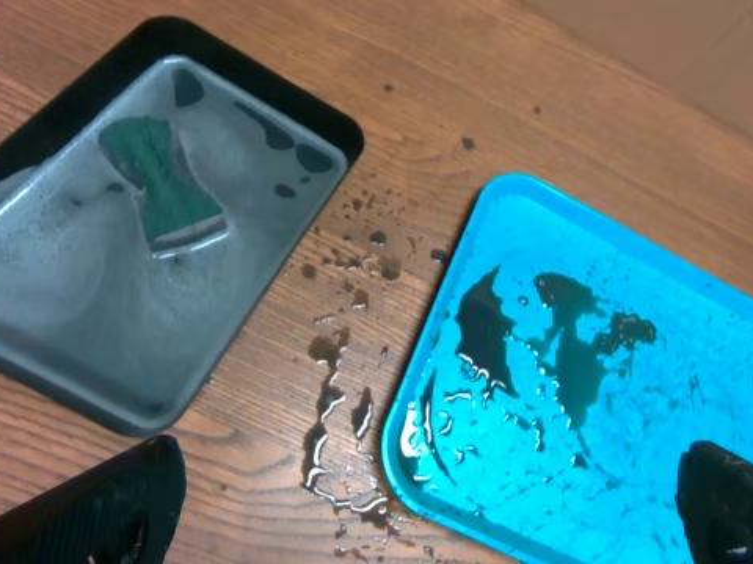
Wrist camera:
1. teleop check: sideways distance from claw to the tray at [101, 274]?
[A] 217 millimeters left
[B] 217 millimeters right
[A]
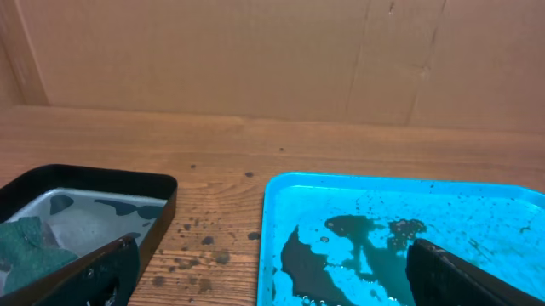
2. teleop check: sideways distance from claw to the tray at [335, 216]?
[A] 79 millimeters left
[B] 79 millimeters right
[B]
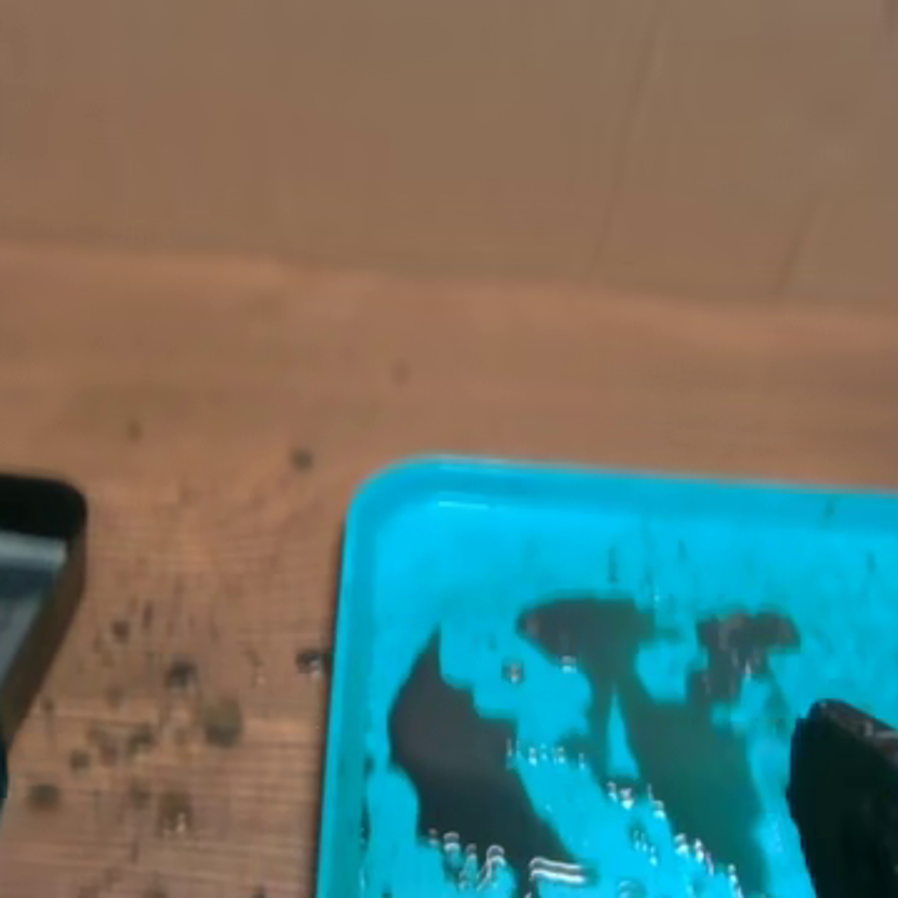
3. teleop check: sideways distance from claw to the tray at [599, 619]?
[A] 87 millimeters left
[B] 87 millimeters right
[B]
